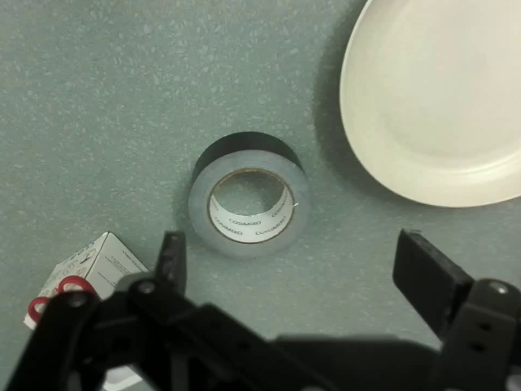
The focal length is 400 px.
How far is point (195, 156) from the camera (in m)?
0.41
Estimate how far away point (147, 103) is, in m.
0.39
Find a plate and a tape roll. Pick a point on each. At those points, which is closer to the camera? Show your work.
Plate: pixel (450, 75), depth: about 36.1 cm
Tape roll: pixel (247, 237), depth: about 40.4 cm
Compare the depths: 36.1 < 40.4
Closer to the camera: plate
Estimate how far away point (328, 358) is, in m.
0.09
